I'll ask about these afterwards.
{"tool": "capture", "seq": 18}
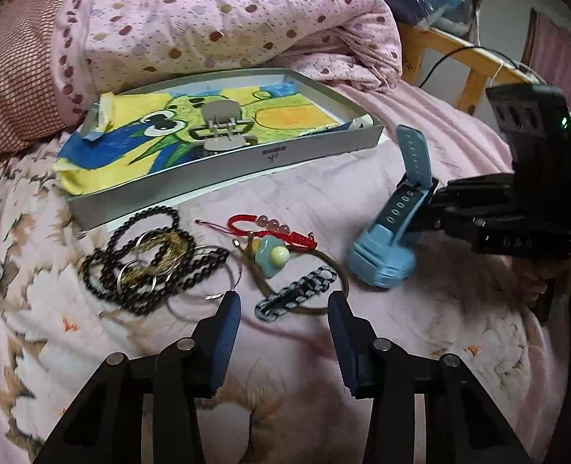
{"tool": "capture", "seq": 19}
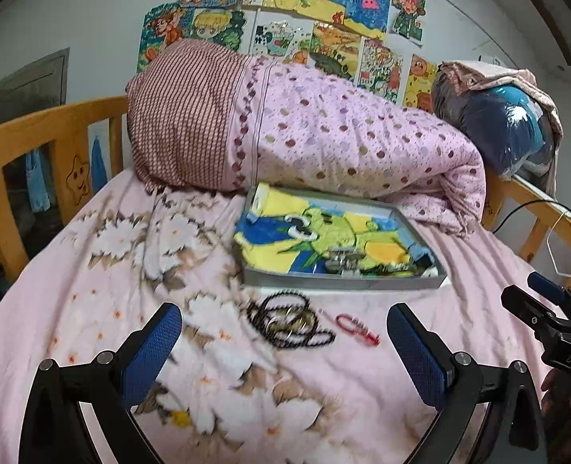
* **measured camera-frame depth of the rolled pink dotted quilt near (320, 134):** 17.5 inches.
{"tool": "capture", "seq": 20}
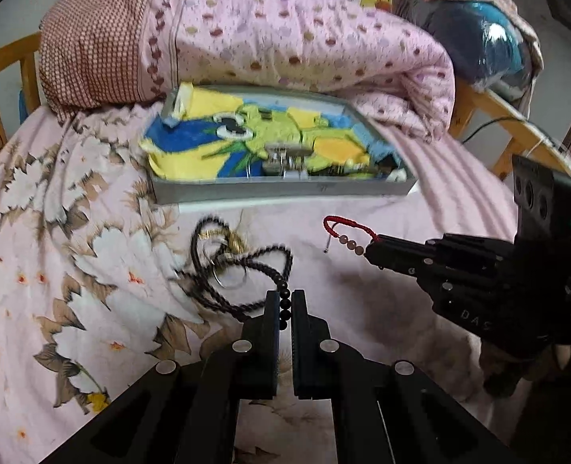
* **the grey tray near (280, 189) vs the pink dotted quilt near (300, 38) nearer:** The grey tray.
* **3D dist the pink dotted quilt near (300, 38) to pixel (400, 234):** 13.3 inches.
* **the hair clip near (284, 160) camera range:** 10.3 inches.
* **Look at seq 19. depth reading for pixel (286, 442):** 5.9 inches.
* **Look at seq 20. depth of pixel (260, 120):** 14.6 inches.
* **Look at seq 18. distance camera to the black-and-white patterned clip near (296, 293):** 5.4 inches.
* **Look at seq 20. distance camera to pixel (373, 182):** 11.1 inches.
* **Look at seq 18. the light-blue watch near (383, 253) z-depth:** 5.5 inches.
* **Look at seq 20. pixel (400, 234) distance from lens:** 10.7 inches.
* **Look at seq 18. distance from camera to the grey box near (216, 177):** 7.7 inches.
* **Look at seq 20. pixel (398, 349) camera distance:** 7.0 inches.
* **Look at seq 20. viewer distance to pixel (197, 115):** 13.4 inches.
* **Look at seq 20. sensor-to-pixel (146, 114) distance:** 12.9 inches.
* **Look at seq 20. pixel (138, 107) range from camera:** 13.0 inches.
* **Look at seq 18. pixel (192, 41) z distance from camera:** 10.0 inches.
